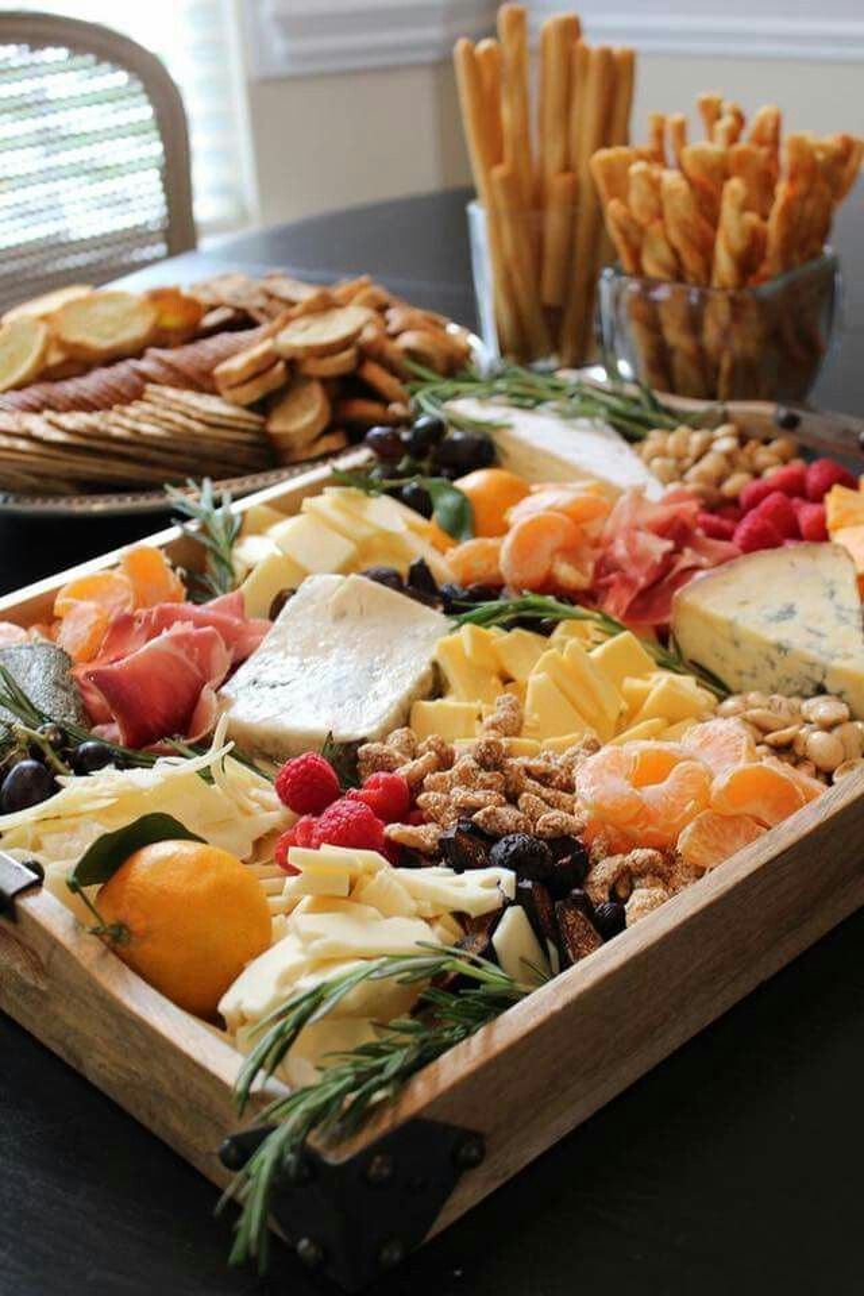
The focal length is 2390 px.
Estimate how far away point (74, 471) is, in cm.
124.8
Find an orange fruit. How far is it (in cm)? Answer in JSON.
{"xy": [186, 920], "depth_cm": 87.7}
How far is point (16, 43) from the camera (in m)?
1.84
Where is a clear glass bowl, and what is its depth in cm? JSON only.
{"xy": [721, 332], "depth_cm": 130.1}
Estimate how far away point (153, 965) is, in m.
0.88
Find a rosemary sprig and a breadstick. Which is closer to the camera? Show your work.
Rosemary sprig: at (353, 1067), depth ≈ 81.4 cm
Breadstick: at (483, 186), depth ≈ 142.2 cm
Compare the depths: 81.4 < 142.2
Closer to the camera: rosemary sprig
